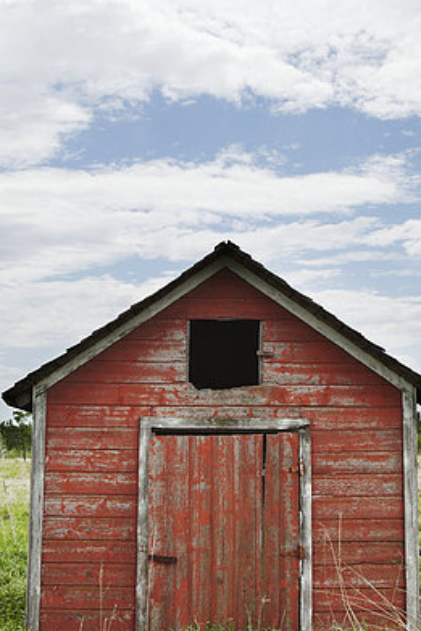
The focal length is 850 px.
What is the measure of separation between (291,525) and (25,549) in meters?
8.79

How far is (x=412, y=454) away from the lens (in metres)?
10.2

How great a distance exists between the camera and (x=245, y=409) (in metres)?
10.1

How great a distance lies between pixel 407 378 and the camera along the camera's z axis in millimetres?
10214

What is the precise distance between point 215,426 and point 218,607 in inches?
79.3

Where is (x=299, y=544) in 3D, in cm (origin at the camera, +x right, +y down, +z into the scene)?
(102, 263, 1004)

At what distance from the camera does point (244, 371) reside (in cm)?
1428

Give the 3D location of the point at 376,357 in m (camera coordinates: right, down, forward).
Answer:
(1.95, 0.49, 10.13)

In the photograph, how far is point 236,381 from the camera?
14128 mm

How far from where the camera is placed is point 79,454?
10.0m

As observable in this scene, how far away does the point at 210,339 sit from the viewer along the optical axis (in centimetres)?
1343

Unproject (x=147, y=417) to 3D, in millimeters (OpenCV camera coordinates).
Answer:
(-735, 1185, 10045)

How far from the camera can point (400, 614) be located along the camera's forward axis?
10.1m

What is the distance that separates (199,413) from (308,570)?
2159mm

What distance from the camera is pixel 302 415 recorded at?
10.2 meters

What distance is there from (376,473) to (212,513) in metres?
1.99

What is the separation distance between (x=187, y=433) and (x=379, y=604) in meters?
2.95

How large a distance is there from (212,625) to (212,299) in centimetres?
369
